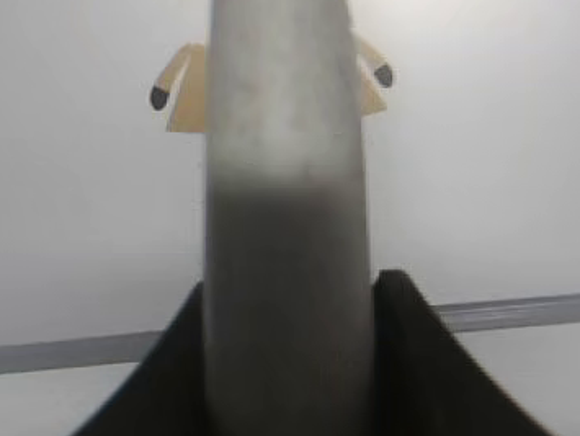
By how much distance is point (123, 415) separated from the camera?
0.084m

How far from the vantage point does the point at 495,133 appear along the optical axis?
0.647 ft

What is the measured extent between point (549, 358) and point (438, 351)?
0.124m

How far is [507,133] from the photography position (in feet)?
0.646

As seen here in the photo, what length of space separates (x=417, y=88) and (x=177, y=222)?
0.071 meters

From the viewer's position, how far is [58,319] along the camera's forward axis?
21.8 centimetres

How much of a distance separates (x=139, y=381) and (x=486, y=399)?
0.038 m

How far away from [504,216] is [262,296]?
128mm

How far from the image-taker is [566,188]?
19.6cm

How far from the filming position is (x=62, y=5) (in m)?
0.208

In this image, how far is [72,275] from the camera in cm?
21.6

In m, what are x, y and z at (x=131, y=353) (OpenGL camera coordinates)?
(-0.043, -0.037, -0.222)

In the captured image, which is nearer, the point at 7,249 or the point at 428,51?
the point at 428,51

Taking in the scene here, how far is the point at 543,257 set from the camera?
0.199m

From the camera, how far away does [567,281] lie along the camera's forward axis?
0.199 metres

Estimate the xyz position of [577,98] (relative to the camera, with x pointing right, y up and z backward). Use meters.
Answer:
(0.070, 0.029, -0.194)

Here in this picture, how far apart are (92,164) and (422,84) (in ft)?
0.289

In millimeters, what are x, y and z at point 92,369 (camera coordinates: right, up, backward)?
(-54, -42, -225)

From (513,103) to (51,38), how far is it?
0.392 feet
